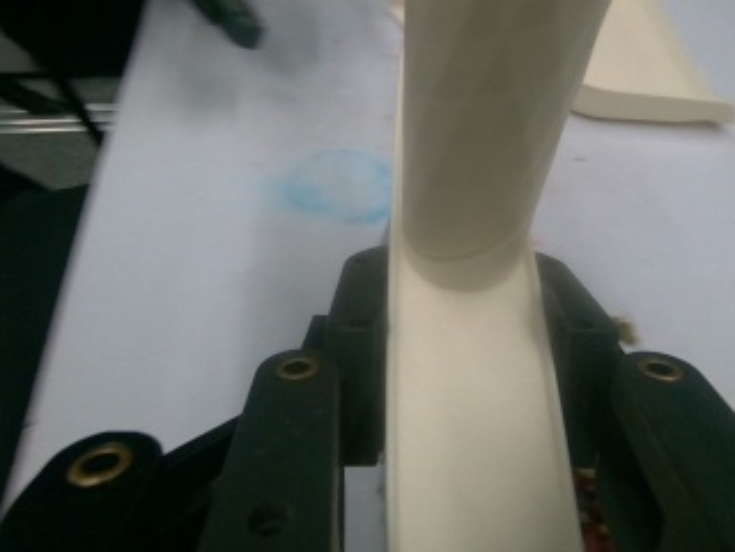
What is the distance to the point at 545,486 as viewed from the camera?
71 mm

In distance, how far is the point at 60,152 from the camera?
3.865ft

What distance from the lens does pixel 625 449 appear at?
0.224 ft

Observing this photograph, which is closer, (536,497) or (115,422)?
(536,497)

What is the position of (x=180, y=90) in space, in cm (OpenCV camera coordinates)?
(-9.4, -9.3, 26.0)

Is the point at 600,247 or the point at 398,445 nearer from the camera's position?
the point at 398,445

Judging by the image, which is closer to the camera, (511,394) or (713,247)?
(511,394)

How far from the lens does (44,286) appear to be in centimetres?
25.1

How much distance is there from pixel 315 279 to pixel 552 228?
103mm

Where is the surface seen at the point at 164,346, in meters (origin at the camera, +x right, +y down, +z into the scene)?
(-0.069, 0.024, 0.177)

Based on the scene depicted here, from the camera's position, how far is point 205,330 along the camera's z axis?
180 mm

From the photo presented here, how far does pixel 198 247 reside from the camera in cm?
20.2

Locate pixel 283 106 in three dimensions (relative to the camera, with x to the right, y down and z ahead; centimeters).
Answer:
(-4.1, -8.5, 25.4)

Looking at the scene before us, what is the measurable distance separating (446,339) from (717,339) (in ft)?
0.500

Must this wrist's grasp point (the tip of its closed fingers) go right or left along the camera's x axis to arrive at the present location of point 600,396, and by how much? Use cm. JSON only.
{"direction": "right", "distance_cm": 1.9}

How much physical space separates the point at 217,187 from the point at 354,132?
2.76 inches

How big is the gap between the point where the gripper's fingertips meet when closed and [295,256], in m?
0.101

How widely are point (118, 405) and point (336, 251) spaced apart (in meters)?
0.091

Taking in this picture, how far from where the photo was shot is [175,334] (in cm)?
17.9

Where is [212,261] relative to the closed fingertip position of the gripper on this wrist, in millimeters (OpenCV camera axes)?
(-78, -12, 87)

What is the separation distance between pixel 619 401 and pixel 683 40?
0.338 metres

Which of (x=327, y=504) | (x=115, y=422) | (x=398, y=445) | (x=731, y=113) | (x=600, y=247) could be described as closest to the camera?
(x=327, y=504)

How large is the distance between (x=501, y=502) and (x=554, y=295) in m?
0.037

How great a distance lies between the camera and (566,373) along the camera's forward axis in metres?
0.079

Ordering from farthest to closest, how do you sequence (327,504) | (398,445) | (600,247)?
(600,247) → (398,445) → (327,504)

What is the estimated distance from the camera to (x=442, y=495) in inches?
2.82

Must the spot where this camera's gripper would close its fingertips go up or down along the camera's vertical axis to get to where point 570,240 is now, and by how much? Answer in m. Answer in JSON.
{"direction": "up", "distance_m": 0.022}
